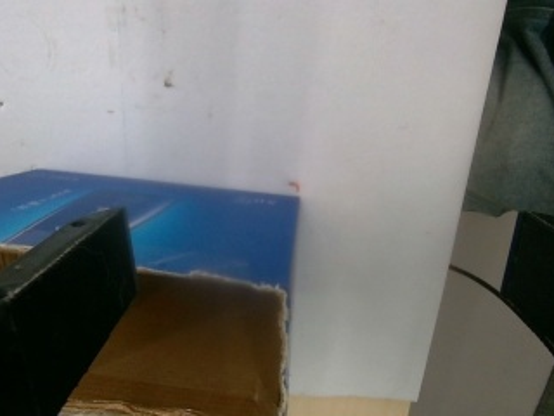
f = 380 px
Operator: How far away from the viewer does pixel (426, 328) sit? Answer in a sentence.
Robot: I'd estimate 0.363 m.
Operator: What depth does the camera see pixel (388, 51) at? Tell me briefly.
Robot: 0.292 m or so.
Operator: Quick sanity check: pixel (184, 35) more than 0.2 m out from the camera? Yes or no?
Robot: Yes.
